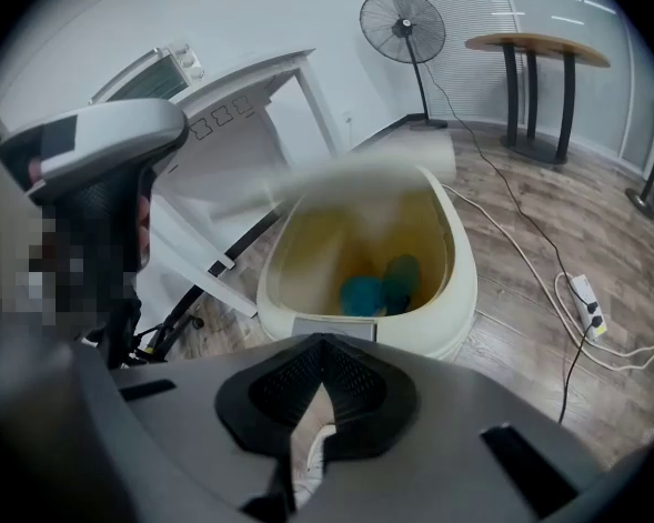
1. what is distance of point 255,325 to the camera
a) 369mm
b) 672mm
b) 672mm
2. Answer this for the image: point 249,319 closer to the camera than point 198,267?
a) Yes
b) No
b) No
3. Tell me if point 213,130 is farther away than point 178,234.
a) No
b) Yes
a) No
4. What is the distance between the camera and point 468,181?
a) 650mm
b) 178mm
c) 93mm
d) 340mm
a) 650mm
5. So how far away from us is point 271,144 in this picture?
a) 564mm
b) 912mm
b) 912mm
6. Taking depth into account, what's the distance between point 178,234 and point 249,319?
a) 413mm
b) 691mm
b) 691mm
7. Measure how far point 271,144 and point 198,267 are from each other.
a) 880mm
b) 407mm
a) 880mm
